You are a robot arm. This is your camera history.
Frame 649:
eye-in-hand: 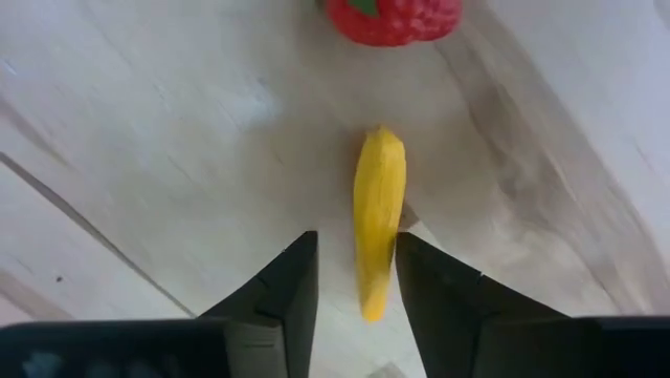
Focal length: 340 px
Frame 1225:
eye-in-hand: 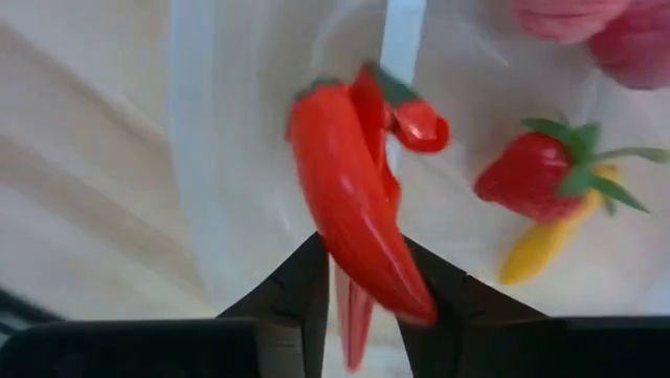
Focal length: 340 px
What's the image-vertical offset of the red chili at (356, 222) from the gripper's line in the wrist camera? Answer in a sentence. The up/down move of the end effector in its own frame that lines it up with the red chili at (356, 222) is 0.022 m up.
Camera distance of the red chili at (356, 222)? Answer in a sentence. The distance between the lens and the red chili at (356, 222) is 0.076 m.
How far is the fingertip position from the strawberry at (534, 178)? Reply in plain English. Straight-line range from the fingertips to the strawberry at (534, 178): 0.061 m.
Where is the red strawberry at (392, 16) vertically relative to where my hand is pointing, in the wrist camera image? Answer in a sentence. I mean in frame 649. Measured in the wrist cam image, the red strawberry at (392, 16)'s vertical distance from the end effector's aim line is 0.065 m up.
